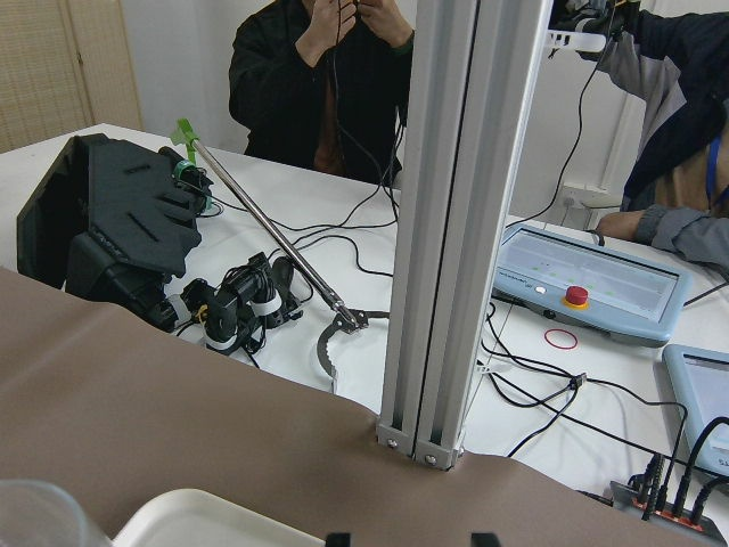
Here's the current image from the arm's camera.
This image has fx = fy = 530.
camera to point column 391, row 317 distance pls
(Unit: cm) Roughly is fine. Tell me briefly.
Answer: Close to 37 centimeters.
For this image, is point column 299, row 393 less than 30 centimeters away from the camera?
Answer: no
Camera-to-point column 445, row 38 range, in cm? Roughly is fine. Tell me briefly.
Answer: About 27 centimeters from the camera.
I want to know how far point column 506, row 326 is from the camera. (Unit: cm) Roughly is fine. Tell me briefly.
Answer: About 76 centimeters.
